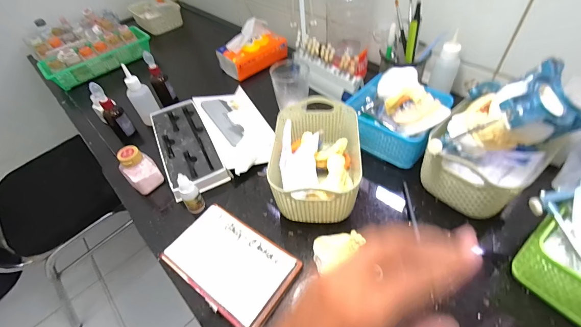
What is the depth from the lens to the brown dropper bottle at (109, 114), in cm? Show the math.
Edges: (88, 84), (136, 132)
Actual size across the view ≈ 14.8 cm
Size in the image = √((136 - 88)² + (132 - 84)²) = 68 px
Focal length ≈ 290 px
Depth = focal length × actual size / size in the image = 290 × 14.8 / 68 = 63.1 cm
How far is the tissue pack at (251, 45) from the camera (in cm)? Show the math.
Edges: (229, 75), (273, 32)
Actual size across the view ≈ 17.1 cm
Size in the image = √((273 - 229)² + (75 - 32)²) = 62 px
Depth = focal length × actual size / size in the image = 290 × 17.1 / 62 = 80.0 cm
